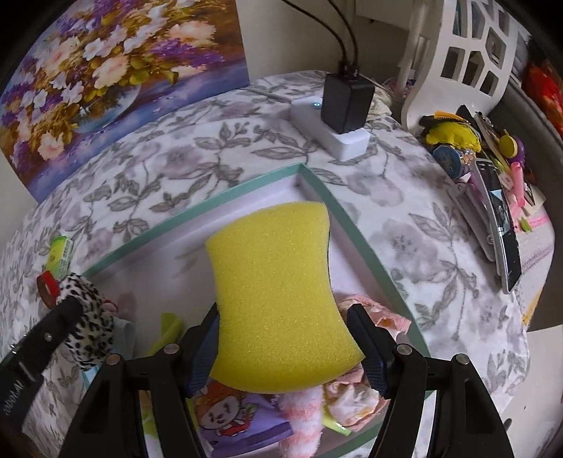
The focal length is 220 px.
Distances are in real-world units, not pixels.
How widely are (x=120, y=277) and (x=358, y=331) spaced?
228 mm

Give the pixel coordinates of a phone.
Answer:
(500, 228)

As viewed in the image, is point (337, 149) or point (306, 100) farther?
point (306, 100)

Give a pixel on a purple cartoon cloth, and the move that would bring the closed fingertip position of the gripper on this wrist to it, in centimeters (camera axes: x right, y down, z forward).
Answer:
(232,419), offset (-3.3, 6.7, -3.2)

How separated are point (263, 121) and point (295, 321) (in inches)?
11.04

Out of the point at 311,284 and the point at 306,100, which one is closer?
the point at 311,284

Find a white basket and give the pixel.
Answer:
(468, 60)

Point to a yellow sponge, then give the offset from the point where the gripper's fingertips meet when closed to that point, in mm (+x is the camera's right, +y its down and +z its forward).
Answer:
[277, 296], offset (-4, -15, -33)

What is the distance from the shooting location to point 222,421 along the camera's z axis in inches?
3.80

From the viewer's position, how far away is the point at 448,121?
0.726 feet

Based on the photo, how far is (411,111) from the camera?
0.847ft

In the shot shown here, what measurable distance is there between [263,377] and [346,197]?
7.40 inches

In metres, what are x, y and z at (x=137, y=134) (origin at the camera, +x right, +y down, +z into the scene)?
(-0.276, -0.212, 0.292)

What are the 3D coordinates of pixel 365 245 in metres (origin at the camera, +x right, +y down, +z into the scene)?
(0.064, -0.003, 0.163)

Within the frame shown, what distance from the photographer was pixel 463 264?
0.592 ft

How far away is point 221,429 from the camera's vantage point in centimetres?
9.2

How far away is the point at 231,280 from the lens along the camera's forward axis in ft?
0.356

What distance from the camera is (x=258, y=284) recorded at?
0.102m

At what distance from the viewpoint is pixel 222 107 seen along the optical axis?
298 mm

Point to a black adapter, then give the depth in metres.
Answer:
(347,105), 0.179 metres

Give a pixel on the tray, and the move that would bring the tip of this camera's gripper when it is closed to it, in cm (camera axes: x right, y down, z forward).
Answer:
(352,224), offset (5.3, -5.5, 4.0)

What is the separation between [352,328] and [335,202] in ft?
0.374

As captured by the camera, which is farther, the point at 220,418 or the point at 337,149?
the point at 337,149
